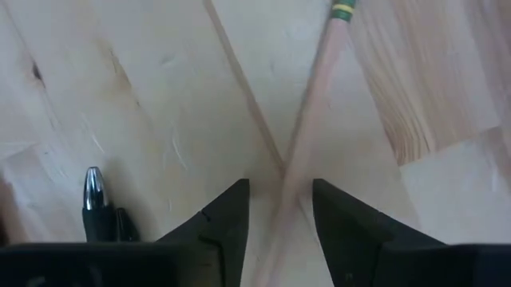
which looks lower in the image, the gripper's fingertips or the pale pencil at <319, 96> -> the gripper's fingertips
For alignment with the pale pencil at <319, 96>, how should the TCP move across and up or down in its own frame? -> right 1.5 cm, up 3.8 cm
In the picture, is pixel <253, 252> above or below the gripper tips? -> below
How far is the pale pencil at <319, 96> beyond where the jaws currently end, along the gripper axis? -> about 0.5 cm
